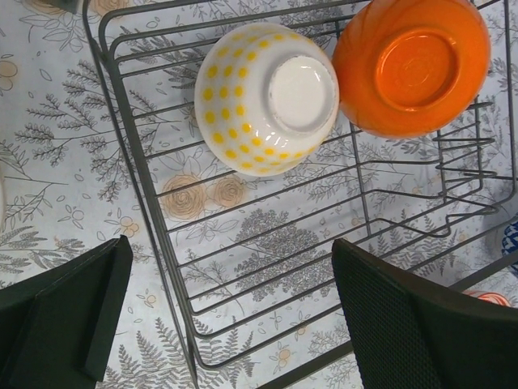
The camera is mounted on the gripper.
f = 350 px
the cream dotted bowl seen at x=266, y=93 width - 10.5 cm
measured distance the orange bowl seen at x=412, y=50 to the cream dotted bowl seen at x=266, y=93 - 10.6 cm
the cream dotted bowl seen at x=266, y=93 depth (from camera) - 23.0 cm
